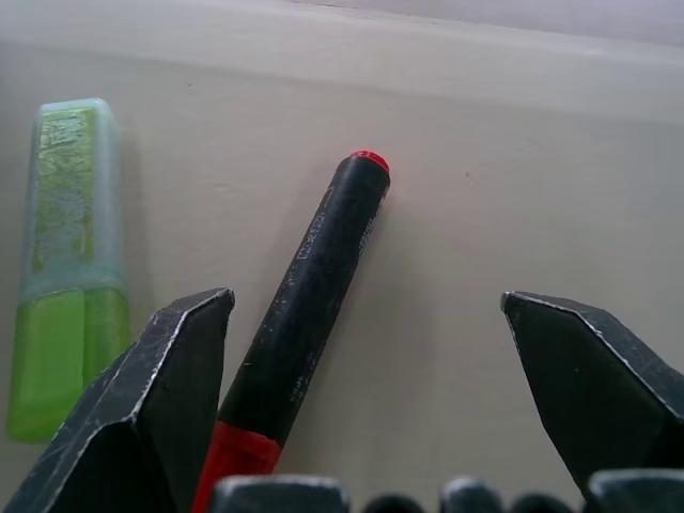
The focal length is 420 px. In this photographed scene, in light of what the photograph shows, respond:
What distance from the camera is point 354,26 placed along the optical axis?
0.22 metres

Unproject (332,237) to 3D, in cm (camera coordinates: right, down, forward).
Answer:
(-0.1, -0.6, 13.2)

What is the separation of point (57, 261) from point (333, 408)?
3.59 inches

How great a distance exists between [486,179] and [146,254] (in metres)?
0.13

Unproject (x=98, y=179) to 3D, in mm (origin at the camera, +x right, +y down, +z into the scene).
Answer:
(-79, -26, 139)

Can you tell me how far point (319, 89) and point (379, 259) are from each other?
90 millimetres

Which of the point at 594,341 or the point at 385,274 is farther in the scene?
the point at 385,274

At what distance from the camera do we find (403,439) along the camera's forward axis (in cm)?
11.9

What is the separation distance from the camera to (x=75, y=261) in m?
0.12

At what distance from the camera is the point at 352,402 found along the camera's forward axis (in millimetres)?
125

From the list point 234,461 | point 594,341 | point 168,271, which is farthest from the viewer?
point 168,271

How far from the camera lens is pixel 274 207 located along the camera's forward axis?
0.15 m

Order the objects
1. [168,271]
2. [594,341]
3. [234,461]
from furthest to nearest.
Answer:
1. [168,271]
2. [234,461]
3. [594,341]

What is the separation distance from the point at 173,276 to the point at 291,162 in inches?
2.47

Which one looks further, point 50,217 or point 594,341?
point 50,217

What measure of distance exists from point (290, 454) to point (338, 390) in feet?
0.07

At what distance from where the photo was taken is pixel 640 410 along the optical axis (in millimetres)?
61

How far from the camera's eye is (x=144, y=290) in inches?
5.21

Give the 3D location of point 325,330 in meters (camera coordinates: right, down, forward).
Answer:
(-0.003, 0.021, 0.121)

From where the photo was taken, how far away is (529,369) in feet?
0.30

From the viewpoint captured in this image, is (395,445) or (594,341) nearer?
(594,341)

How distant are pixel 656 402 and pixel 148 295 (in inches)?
5.02

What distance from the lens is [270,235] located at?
0.486ft
